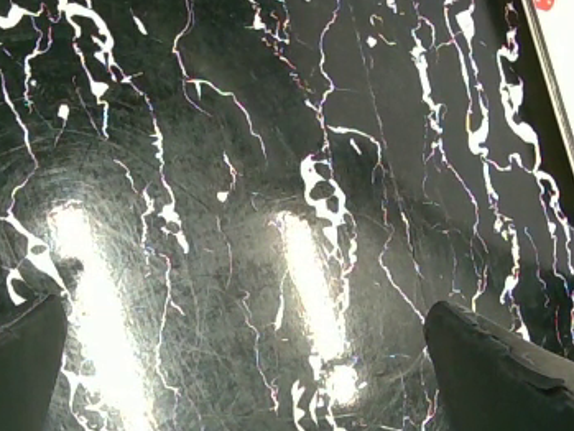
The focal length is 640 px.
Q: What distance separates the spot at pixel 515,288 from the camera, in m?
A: 0.446m
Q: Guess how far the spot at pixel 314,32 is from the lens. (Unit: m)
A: 0.370m
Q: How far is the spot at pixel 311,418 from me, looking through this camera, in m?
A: 0.362m
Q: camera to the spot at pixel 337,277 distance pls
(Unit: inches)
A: 14.7in
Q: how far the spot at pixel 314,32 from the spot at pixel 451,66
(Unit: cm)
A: 10.4cm
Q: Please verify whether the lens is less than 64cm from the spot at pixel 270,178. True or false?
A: True
